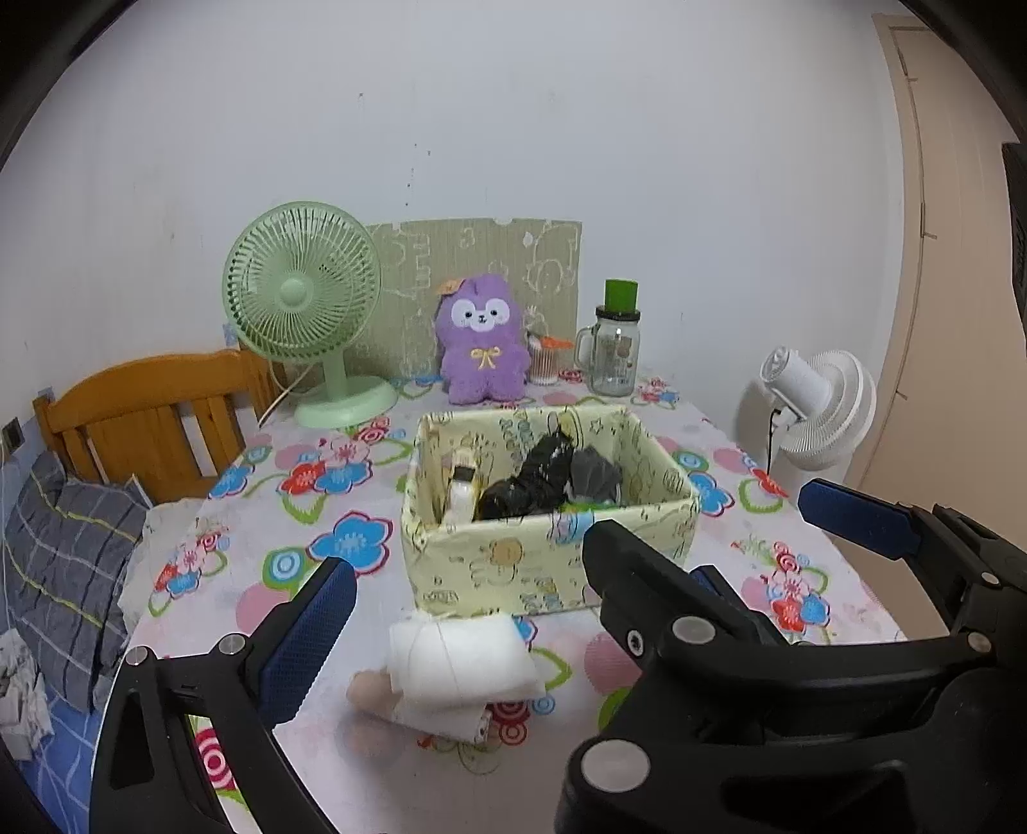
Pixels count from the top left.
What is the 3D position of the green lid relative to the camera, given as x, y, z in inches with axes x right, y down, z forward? (6.3, -9.2, 21.9)
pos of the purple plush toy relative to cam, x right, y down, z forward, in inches (-1.8, -5.1, 22.6)
